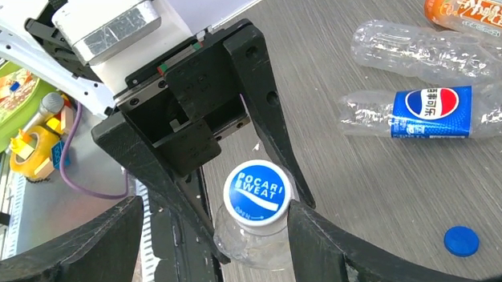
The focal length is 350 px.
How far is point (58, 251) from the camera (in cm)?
8.6
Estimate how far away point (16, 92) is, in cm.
92.8
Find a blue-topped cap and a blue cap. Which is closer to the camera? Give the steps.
Blue-topped cap: at (257, 191), depth ≈ 14.7 cm
Blue cap: at (462, 243), depth ≈ 35.2 cm
Depths: 14.7 < 35.2
Closer: blue-topped cap
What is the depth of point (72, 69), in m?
0.328
